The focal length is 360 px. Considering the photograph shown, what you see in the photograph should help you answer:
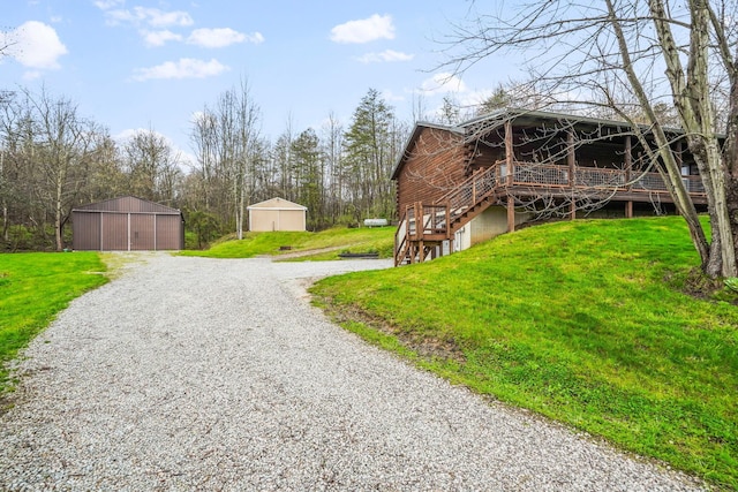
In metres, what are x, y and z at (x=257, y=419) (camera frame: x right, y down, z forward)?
(-0.99, 1.56, 3.21)

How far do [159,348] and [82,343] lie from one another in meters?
1.28

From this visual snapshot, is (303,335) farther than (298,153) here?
No

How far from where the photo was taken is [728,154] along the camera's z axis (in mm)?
5195

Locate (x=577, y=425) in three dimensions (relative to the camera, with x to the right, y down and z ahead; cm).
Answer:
(185, 160, 319)

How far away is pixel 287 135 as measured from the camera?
39.8m

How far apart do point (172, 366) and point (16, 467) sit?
203 cm

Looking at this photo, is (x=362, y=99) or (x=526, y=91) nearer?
(x=526, y=91)

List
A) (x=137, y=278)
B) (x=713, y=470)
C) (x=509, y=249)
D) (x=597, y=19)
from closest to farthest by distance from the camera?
(x=713, y=470), (x=597, y=19), (x=509, y=249), (x=137, y=278)

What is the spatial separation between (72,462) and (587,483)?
359cm

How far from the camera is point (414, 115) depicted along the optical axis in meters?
36.5

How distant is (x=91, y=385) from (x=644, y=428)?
5.51 metres

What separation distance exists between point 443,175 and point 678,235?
9.45 m

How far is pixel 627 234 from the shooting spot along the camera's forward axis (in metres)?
9.00

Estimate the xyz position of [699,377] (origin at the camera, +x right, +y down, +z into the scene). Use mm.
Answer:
(3566, 1419, 3877)

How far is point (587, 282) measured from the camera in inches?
260

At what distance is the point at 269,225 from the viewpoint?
3084cm

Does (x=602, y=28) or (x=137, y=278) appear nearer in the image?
(x=602, y=28)

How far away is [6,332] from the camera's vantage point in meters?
5.69

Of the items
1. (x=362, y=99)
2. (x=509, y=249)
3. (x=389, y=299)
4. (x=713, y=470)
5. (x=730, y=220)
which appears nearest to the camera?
(x=713, y=470)

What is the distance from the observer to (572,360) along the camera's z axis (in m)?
4.43

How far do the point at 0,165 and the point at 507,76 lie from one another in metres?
35.3

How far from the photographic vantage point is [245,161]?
88.7 ft
